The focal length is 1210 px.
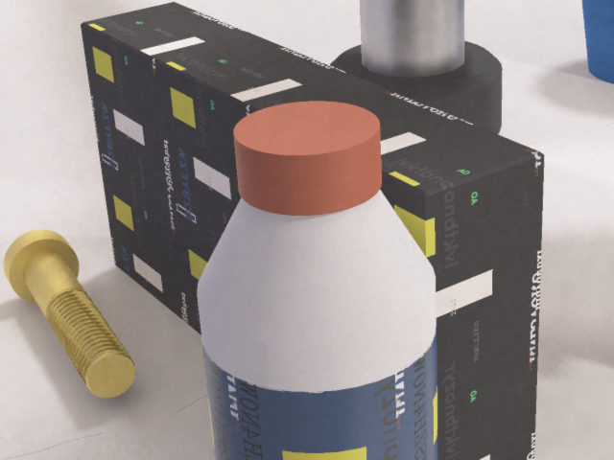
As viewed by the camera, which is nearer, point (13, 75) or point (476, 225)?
point (476, 225)

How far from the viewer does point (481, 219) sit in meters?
0.28

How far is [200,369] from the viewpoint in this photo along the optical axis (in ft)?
1.26

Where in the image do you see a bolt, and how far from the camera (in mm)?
[69,310], 385 mm

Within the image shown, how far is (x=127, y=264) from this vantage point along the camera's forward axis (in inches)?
17.34

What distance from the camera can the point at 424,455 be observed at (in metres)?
0.27

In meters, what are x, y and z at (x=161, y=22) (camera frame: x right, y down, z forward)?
(-0.048, -0.069, 0.404)

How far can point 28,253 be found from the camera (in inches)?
16.49

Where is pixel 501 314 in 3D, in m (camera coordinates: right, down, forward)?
(0.048, 0.021, 0.300)

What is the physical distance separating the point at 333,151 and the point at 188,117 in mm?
133

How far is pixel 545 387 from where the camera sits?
36.5cm

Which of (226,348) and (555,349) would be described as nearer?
(226,348)

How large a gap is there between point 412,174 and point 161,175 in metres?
0.13

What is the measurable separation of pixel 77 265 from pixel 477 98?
18.8 cm

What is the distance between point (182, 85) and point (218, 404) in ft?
0.41

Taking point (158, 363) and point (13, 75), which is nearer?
point (158, 363)

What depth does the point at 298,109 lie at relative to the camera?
25.7cm

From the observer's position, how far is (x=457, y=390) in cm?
30.0
